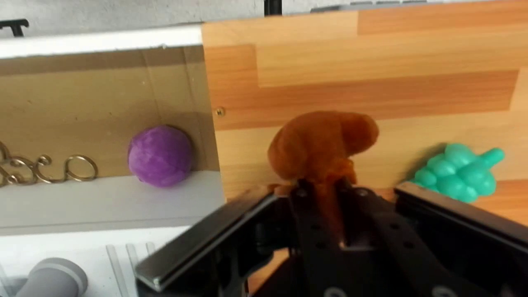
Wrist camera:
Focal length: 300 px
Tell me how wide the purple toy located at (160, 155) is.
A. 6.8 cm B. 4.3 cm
A. 6.8 cm
